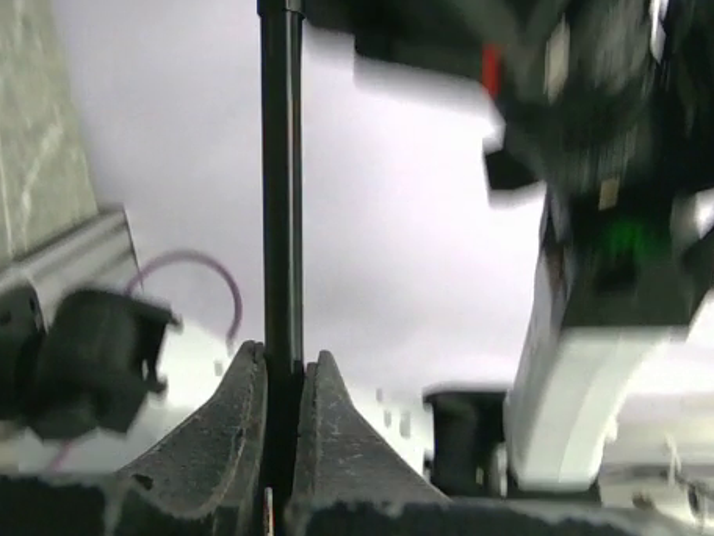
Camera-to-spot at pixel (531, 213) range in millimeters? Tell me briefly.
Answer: Around 665mm.
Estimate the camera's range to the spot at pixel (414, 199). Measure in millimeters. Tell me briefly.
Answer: The spot at pixel (414, 199) sits about 661mm away.
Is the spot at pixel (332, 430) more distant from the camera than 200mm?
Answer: No.
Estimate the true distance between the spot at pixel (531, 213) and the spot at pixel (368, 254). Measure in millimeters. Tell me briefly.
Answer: My estimate is 163mm.
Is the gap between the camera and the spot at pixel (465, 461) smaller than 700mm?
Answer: Yes.
